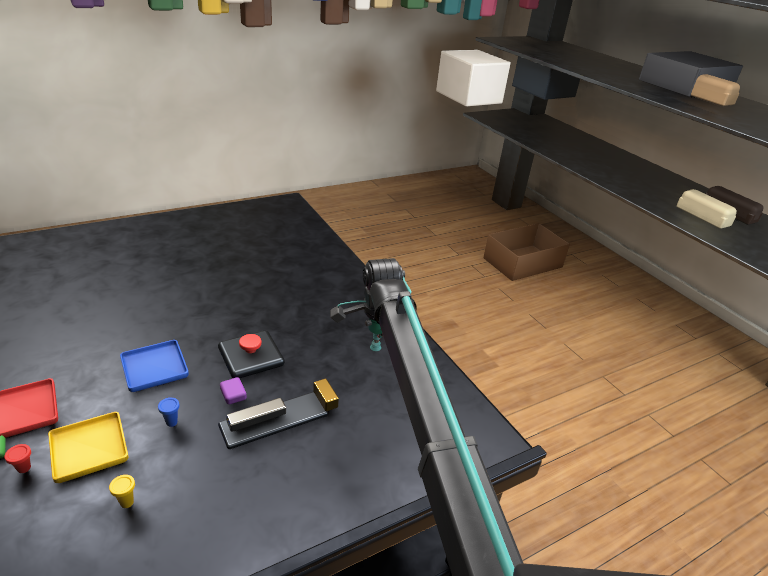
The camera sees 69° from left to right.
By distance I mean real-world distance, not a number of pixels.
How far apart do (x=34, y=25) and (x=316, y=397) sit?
287.1 cm

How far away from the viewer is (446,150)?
4783 mm

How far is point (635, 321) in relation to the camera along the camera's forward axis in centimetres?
322.4

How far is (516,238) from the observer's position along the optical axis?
372.5cm

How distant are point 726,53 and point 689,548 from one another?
252.2 centimetres

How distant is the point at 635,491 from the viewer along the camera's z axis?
7.366 feet

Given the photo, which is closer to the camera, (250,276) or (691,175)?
(250,276)

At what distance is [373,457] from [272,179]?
322.5 cm

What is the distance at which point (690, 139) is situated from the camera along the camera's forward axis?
3270 millimetres

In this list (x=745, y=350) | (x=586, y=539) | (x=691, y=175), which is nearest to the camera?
(x=586, y=539)

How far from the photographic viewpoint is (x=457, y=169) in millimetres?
4903

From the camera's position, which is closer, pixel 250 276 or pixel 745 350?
pixel 250 276

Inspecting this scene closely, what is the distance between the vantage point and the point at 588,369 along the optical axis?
111.77 inches

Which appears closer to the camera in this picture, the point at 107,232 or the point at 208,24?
the point at 107,232

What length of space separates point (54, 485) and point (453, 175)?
4.11 m

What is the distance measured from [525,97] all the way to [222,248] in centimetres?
277.3

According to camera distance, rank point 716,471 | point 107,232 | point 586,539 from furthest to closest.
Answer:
point 716,471 → point 586,539 → point 107,232

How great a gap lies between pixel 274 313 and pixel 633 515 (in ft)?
5.27

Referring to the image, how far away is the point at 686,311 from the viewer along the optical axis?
3.35m

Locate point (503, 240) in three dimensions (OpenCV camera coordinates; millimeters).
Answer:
(789, -314, 3670)

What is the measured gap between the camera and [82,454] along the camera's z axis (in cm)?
117.0

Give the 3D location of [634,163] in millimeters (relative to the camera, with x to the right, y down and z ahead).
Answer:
(1466, -728, 3252)

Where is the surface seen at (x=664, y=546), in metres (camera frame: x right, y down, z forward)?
(1.037, 0.955, 2.054)
